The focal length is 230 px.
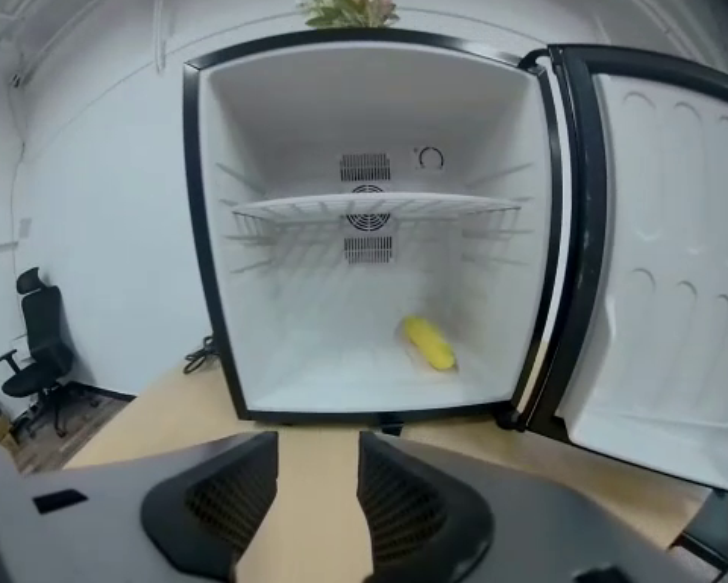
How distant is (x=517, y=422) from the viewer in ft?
0.952

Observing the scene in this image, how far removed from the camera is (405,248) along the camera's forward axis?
44.7 cm

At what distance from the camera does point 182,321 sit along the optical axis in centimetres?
94.8

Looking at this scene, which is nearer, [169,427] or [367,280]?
[169,427]

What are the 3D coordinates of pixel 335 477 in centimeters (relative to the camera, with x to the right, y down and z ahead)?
(-2.5, 22.1, 22.2)

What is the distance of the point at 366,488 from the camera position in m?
0.090

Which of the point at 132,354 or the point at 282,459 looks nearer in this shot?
the point at 282,459

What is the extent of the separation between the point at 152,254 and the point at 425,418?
52.24 inches

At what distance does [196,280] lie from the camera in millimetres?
916

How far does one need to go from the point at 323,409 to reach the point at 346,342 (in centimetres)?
17.8

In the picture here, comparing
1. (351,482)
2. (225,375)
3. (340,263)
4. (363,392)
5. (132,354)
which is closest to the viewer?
(351,482)

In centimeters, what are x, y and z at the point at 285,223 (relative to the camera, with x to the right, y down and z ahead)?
(-14.3, -13.0, 41.0)

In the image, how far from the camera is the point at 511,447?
0.265 metres

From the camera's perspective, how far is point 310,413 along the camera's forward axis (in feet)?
0.895

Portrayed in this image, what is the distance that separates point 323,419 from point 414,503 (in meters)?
0.250

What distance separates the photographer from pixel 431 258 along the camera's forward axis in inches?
18.04

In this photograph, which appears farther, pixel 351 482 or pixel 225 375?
pixel 225 375

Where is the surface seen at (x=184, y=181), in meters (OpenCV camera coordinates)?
(-0.795, -0.541, 0.819)

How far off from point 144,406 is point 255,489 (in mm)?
436

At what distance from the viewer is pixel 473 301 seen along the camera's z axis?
15.72 inches

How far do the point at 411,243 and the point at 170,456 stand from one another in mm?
453

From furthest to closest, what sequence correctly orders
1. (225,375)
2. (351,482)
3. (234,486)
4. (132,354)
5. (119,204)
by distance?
1. (132,354)
2. (119,204)
3. (225,375)
4. (351,482)
5. (234,486)

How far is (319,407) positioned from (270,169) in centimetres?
40.3
